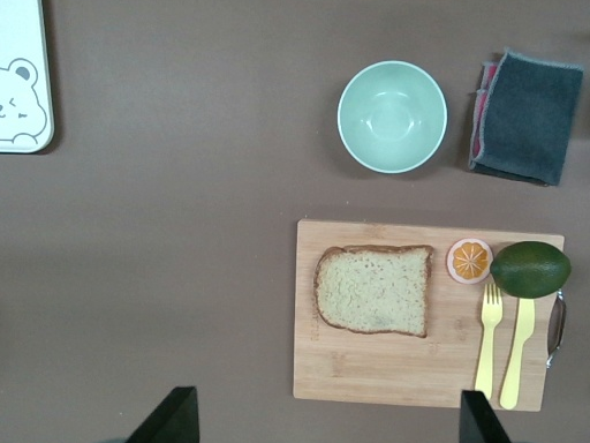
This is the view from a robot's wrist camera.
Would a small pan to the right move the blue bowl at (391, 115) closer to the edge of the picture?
No.
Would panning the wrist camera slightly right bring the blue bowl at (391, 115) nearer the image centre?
Yes.
